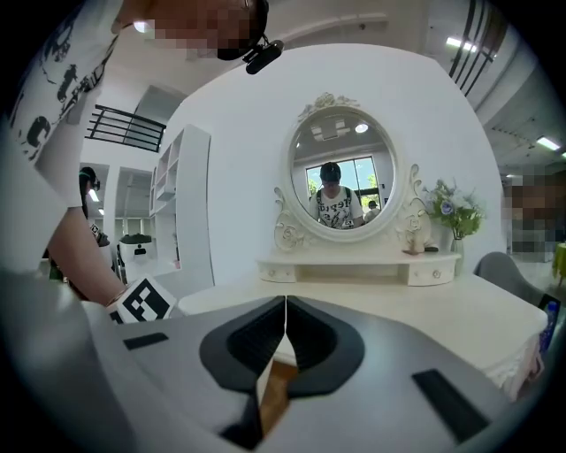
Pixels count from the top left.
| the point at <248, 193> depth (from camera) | 74.2cm |
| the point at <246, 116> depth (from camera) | 76.1cm |
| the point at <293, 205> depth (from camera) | 57.6cm |
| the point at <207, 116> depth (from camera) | 103.8cm |
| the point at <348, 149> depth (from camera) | 49.8cm |
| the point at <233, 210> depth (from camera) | 80.6cm |
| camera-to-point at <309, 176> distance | 57.2cm |
